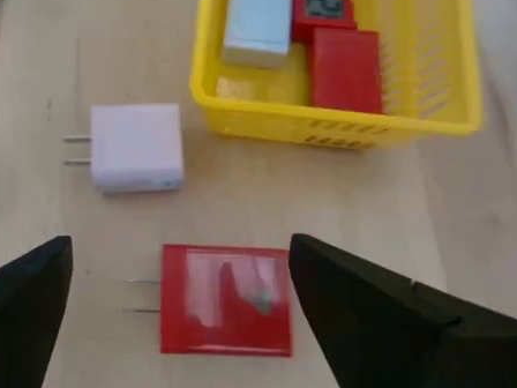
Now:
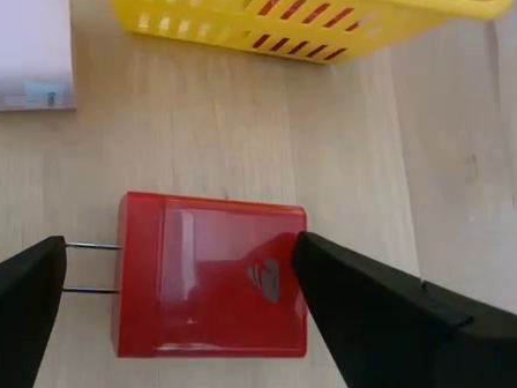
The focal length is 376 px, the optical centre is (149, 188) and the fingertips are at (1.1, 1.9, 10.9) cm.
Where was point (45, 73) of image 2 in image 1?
[164, 171]
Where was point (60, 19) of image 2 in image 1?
[173, 135]
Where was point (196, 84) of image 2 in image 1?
[263, 166]
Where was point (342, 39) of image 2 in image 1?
[370, 139]
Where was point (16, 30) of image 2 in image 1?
[150, 146]
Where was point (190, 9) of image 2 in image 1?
[260, 125]
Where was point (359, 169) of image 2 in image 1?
[390, 224]
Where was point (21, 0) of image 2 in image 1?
[152, 127]
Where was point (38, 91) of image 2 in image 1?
[160, 182]
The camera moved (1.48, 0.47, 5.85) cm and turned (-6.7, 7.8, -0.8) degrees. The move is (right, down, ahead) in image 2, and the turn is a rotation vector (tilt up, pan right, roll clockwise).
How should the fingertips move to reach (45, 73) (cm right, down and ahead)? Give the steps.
Match in image 1: (164, 171)
Lens distortion: small
Corrected for the turn = (164, 171) rotated by (6.7, -7.8, 0.8) degrees = (113, 126)
Disparity in x = 113 − 45 = 68 px
Pixels from centre = 113 − 149 = -36 px
Depth = (focal length × move right − pixels from centre × move ahead) ÷ disparity = (376 × 1.48 − (-36) × 5.85) ÷ 68 = (556.48 − (-210.6)) ÷ 68 = 767.08 ÷ 68 = 11.3 cm
Right of the camera = (x − centre x) × depth ÷ focal length = (45 − 149) × 11.3 ÷ 376 = -3.1 cm
Down from the camera = (y − centre y) × depth ÷ focal length = (73 − 188) × 11.3 ÷ 376 = -3.5 cm
From the fingertips = (right, down, depth) − fingertips = (-3.1, -3.5, 11.3) − (1.1, 1.9, 10.9) = (-4.2, -5.4, 0.4) cm
Between the fingers? no
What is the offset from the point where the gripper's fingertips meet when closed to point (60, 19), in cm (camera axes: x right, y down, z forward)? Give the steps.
Match in image 1: (173, 135)
Lens distortion: small
Corrected for the turn = (173, 135) rotated by (6.7, -7.8, 0.8) degrees = (123, 89)
Disparity in y = 89 − 19 = 70 px
Pixels from centre = 89 − 188 = -99 px
Depth = (focal length × move down − pixels from centre × move ahead) ÷ disparity = (376 × 0.47 − (-99) × 5.85) ÷ 70 = (176.72 − (-579.15)) ÷ 70 = 755.87 ÷ 70 = 10.8 cm
Right of the camera = (x − centre x) × depth ÷ focal length = (60 − 149) × 10.8 ÷ 376 = -2.6 cm
Down from the camera = (y − centre y) × depth ÷ focal length = (19 − 188) × 10.8 ÷ 376 = -4.9 cm
From the fingertips = (right, down, depth) − fingertips = (-2.6, -4.9, 10.8) − (1.1, 1.9, 10.9) = (-3.7, -6.8, -0.1) cm
Between the fingers? no
